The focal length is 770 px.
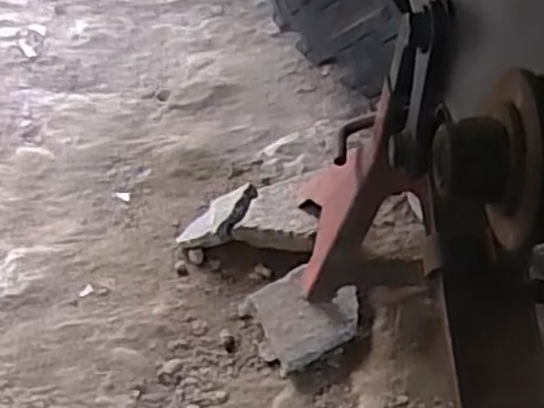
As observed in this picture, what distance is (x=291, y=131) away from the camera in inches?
42.88

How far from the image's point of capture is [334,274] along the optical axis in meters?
0.836

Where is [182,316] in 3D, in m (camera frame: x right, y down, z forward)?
(-0.099, 0.128, 0.886)

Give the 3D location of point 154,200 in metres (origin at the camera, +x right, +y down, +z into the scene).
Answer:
(-0.151, -0.005, 1.021)

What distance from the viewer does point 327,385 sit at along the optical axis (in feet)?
2.653

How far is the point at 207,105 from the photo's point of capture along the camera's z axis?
1.169 meters

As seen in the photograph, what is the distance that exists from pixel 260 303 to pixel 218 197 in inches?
7.68

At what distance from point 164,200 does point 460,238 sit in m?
0.567

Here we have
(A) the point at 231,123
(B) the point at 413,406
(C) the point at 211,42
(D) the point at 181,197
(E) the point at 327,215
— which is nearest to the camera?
(B) the point at 413,406

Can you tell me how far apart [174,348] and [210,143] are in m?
0.337

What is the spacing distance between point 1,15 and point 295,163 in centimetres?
56.0

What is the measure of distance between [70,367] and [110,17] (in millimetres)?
657

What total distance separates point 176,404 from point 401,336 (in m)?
0.248

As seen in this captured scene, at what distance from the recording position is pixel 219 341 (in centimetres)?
86.4

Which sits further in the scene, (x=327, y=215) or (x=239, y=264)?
(x=239, y=264)

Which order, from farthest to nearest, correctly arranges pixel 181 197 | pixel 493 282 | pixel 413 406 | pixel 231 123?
1. pixel 231 123
2. pixel 181 197
3. pixel 413 406
4. pixel 493 282

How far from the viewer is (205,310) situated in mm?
894

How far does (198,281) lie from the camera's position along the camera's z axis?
92.3cm

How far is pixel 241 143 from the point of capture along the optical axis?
1100mm

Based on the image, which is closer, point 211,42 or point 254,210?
point 254,210

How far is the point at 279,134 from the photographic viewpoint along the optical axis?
1094 millimetres

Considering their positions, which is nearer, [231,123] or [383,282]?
[383,282]

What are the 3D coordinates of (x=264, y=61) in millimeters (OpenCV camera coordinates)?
(-11, -229, 1245)
